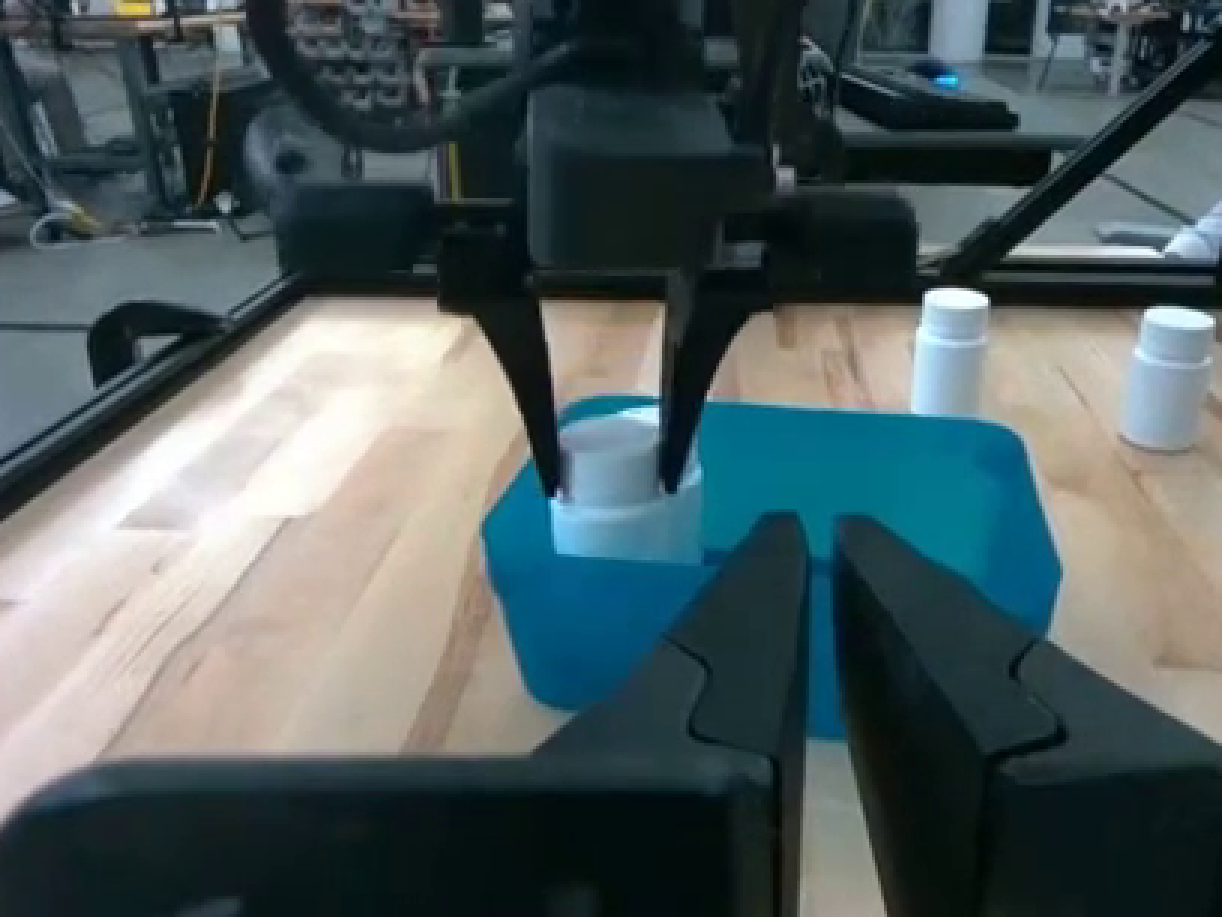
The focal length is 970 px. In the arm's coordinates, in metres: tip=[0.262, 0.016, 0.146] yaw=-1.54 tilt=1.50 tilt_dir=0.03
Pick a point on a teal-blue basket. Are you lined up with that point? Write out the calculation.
Teal-blue basket: at (920, 471)
Where the gripper would land if lowered straight down: below the picture
Error right in the picture ≈ 0.073 m
Error up in the picture ≈ 0.273 m
Picture right, in the arm's axes = (cos(yaw), sin(yaw)) = (cos(-1.54), sin(-1.54)) = (0.031, -1.000)
Picture up, in the arm's axes = (-sin(yaw), cos(yaw)) = (1.000, 0.031)
Move = error right × picture right + error up × picture up = 0.073 × (0.031, -1.000) + 0.273 × (1.000, 0.031) = (0.275, -0.065) m
Target = tip + move = (0.262, 0.016) + (0.275, -0.065) = (0.537, -0.049) m
Length of the move = √(0.275² + (-0.065)²) = 0.283 m
Lined up (within 0.02 m)? 0.283 ≥ 0.02, so no
